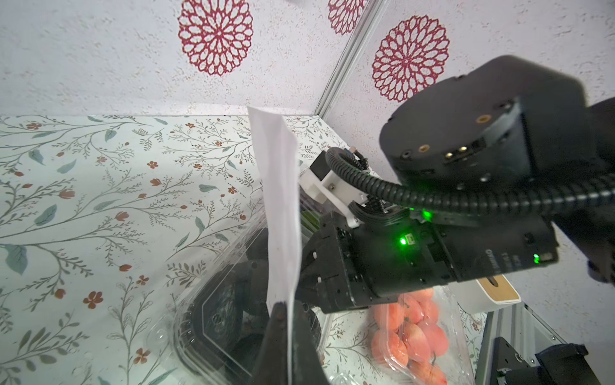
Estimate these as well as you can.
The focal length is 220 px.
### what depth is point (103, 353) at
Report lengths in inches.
8.3in.

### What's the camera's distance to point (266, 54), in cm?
55.4cm.

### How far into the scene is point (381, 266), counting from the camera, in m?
0.159m.

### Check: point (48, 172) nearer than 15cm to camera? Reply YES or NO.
NO.

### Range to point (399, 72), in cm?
66.2cm.

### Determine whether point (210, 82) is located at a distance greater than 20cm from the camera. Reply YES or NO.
YES.

